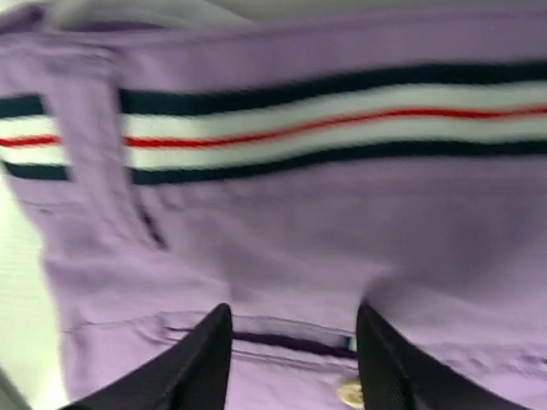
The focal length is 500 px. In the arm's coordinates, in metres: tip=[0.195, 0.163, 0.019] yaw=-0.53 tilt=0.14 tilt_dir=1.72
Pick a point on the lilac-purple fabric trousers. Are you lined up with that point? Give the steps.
Lilac-purple fabric trousers: at (491, 173)
Spot straight below the gripper: (297, 301)
Error right in the picture ≈ 0.045 m
Error up in the picture ≈ 0.050 m
Picture right, in the arm's axes = (cos(yaw), sin(yaw)) = (cos(-0.53), sin(-0.53)) = (0.863, -0.506)
Picture up, in the arm's axes = (-sin(yaw), cos(yaw)) = (0.506, 0.863)
Move = error right × picture right + error up × picture up = 0.045 × (0.863, -0.506) + 0.050 × (0.506, 0.863) = (0.064, 0.020) m
Target = tip + move = (0.195, 0.163) + (0.064, 0.020) = (0.259, 0.183) m
Length of the move = √(0.064² + 0.020²) = 0.067 m
Lined up (within 0.02 m)? 0.067 ≥ 0.02, so no
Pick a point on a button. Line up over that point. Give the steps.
Button: at (349, 392)
Spot straight below the gripper: (297, 301)
Error right in the picture ≈ 0.019 m
Error up in the picture ≈ -0.043 m
Picture right, in the arm's axes = (cos(yaw), sin(yaw)) = (cos(-0.53), sin(-0.53)) = (0.863, -0.506)
Picture up, in the arm's axes = (-sin(yaw), cos(yaw)) = (0.506, 0.863)
Move = error right × picture right + error up × picture up = 0.019 × (0.863, -0.506) + (-0.043) × (0.506, 0.863) = (-0.005, -0.047) m
Target = tip + move = (0.195, 0.163) + (-0.005, -0.047) = (0.190, 0.116) m
Length of the move = √((-0.005)² + (-0.047)²) = 0.047 m
Lined up already (within 0.02 m)? 0.047 ≥ 0.02, so no
